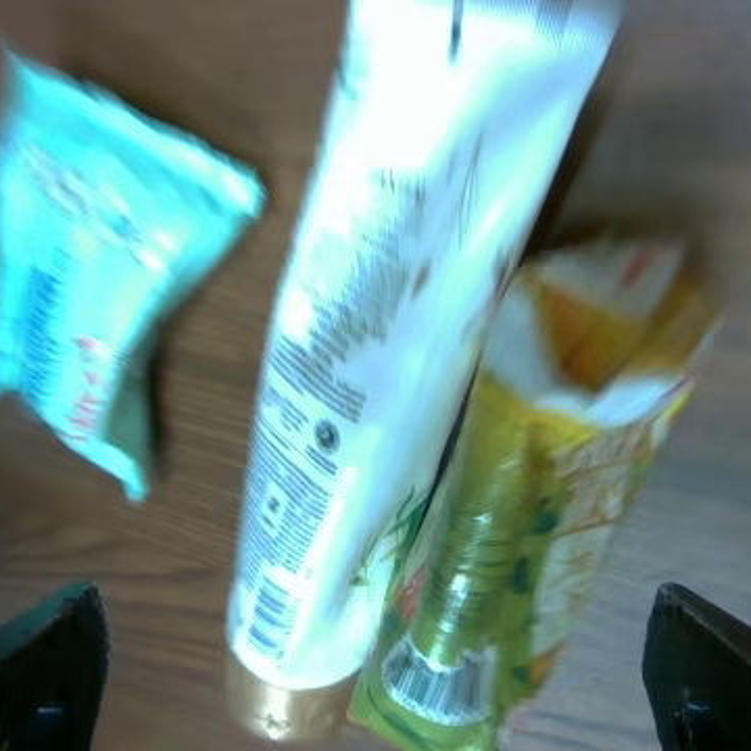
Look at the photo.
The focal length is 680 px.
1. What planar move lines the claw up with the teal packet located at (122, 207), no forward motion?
Left: 7.1 cm, then up: 3.5 cm
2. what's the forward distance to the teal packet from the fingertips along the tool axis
11.8 cm
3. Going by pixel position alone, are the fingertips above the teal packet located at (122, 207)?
No
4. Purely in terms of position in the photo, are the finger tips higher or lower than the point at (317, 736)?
Higher
